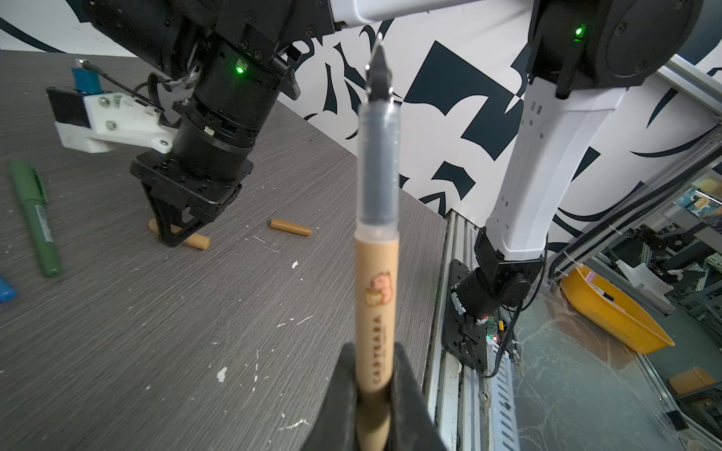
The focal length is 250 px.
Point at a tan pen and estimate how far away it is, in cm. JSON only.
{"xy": [377, 179], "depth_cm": 5.8}
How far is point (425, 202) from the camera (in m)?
0.717
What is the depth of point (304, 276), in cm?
32.8
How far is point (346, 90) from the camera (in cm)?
66.0
